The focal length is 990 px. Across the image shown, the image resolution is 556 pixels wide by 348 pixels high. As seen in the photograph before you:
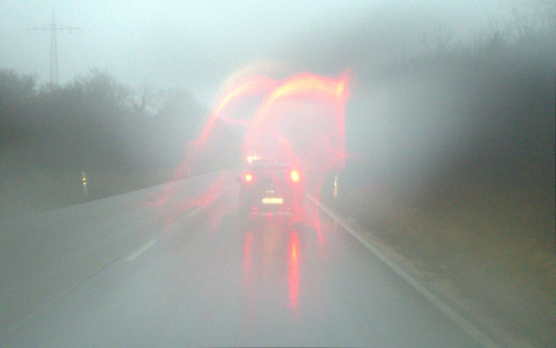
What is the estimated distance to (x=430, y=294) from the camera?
11259mm

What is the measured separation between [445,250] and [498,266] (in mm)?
1699

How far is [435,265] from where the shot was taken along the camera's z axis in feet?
48.8

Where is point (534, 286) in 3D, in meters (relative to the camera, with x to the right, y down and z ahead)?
(3.13, 1.39, 12.02)

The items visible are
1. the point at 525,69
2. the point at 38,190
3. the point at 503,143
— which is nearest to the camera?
the point at 525,69

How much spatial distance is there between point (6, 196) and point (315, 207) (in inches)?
582

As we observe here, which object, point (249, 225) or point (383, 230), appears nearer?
point (383, 230)

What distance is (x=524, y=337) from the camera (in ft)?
28.8

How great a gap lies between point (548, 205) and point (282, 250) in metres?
6.59

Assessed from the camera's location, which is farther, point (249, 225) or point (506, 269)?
point (249, 225)

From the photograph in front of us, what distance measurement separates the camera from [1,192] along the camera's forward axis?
113 ft

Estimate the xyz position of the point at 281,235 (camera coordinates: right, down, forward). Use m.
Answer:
(0.13, 1.57, 23.99)

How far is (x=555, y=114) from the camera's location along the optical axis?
24.8 metres

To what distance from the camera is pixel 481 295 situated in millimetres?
11159

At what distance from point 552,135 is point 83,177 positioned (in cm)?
1810

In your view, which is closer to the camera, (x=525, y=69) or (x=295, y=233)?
(x=295, y=233)

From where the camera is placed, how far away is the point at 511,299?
10.8 m

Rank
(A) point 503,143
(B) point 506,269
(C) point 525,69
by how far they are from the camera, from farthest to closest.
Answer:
(A) point 503,143 > (C) point 525,69 > (B) point 506,269

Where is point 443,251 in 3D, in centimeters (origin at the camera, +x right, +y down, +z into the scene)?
(271, 130, 1607)

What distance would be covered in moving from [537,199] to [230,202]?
774 centimetres

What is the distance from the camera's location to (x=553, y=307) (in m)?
9.79

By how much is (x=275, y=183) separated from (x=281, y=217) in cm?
85

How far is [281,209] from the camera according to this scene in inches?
945
